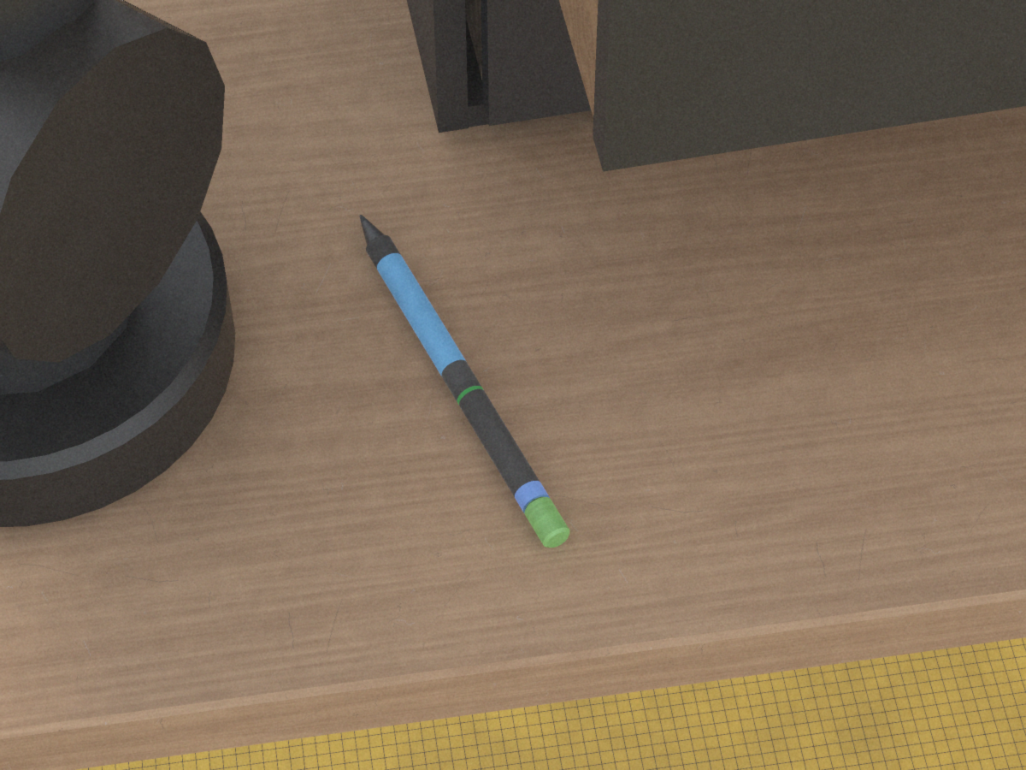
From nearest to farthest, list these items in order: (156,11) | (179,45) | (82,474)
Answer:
(179,45) → (82,474) → (156,11)

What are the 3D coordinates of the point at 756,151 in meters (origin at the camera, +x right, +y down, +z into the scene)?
(0.086, -0.083, 0.834)

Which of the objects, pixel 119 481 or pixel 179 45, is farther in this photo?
pixel 119 481

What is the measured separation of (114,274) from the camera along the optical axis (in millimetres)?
688

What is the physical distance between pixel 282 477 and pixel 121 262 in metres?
0.102

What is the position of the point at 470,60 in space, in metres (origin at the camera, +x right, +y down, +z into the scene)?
(-0.015, -0.116, 0.845)

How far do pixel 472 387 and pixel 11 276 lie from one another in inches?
6.95

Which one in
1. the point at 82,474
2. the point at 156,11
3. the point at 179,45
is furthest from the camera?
the point at 156,11

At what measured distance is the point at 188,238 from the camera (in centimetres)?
76.7

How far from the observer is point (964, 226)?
81.4cm

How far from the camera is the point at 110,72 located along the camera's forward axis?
63.6 centimetres

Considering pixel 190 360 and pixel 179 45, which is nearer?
pixel 179 45

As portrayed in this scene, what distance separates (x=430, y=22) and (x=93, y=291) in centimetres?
18.2

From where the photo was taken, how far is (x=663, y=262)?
80.5 centimetres

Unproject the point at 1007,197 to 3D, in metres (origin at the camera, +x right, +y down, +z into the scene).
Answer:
(0.172, -0.065, 0.822)

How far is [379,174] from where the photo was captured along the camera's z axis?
82.8 centimetres

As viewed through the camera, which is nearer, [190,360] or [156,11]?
[190,360]

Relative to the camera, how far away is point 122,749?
721 mm

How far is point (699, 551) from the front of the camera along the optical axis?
0.739 meters

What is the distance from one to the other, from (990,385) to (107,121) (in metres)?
0.306

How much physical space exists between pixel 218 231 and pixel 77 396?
0.106 m

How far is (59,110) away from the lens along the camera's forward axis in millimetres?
623

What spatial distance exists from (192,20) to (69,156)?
245 millimetres
